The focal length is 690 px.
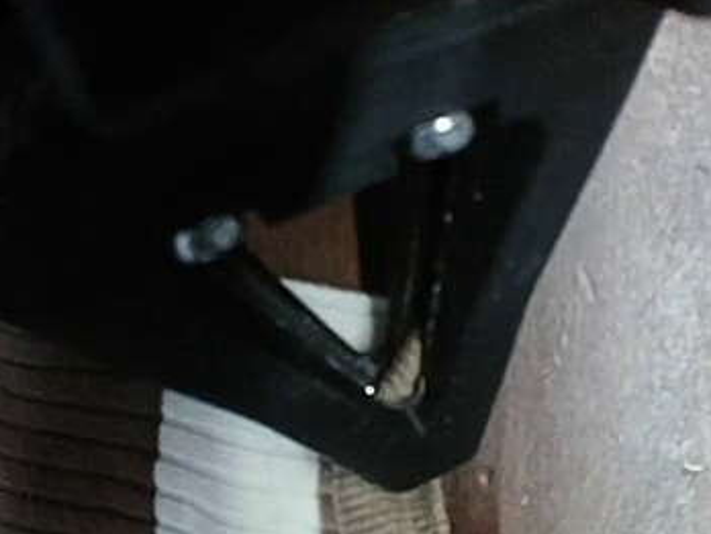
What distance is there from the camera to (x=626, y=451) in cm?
10.9

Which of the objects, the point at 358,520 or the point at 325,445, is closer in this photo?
the point at 325,445

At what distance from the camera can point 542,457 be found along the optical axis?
11.1 cm

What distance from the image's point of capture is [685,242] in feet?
0.356

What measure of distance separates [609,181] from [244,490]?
0.269 feet

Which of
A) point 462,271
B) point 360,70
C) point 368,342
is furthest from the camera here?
point 368,342

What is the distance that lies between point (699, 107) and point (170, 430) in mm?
110

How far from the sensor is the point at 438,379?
3.50 inches

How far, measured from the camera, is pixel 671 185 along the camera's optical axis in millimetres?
109

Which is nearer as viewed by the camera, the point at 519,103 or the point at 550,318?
the point at 519,103

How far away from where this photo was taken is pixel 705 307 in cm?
10.8

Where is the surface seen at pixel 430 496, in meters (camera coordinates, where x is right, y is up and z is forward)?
(0.012, -0.037, 0.107)

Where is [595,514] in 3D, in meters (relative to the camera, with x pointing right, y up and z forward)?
(0.042, -0.043, 0.110)

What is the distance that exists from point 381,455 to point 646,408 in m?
0.050

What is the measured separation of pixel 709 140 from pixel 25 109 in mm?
108

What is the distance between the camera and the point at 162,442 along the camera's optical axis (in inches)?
4.61

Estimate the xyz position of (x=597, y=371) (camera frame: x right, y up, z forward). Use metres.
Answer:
(0.041, -0.017, 0.110)

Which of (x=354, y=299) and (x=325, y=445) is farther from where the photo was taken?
(x=354, y=299)

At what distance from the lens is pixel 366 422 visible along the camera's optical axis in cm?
8.5

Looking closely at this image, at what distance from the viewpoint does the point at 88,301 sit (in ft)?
0.165

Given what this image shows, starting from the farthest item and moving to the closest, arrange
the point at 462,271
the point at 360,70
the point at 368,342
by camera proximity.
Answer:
1. the point at 368,342
2. the point at 462,271
3. the point at 360,70
